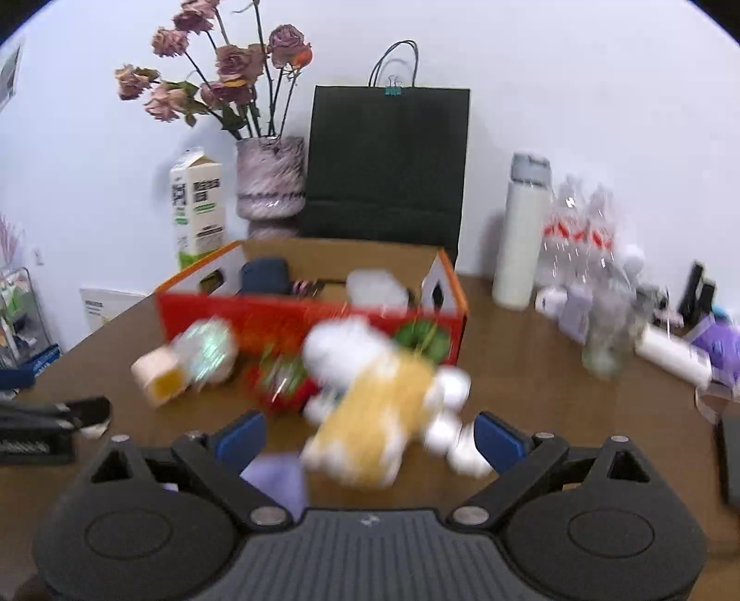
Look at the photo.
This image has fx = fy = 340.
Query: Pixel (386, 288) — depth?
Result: About 413 millimeters.
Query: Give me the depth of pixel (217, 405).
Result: Pixel (217, 405) sits about 275 millimeters away.
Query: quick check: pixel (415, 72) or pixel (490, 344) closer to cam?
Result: Should be pixel (490, 344).
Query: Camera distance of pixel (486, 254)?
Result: It's about 602 millimeters away.
